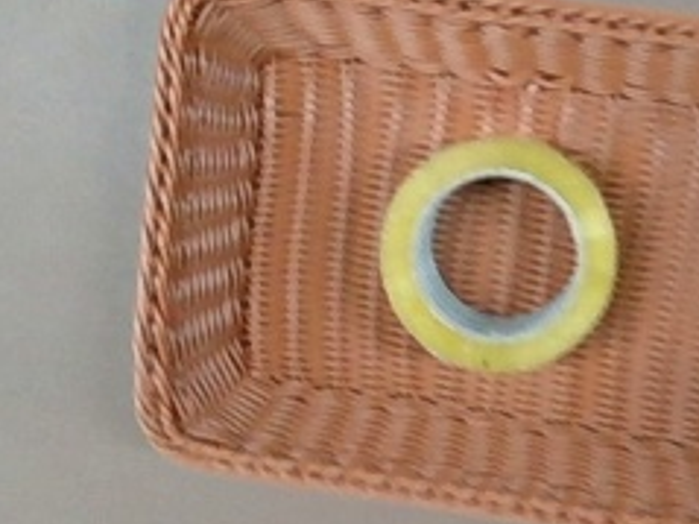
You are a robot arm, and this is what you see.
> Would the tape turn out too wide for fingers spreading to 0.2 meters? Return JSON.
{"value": false}
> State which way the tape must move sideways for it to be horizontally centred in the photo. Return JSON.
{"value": "left"}
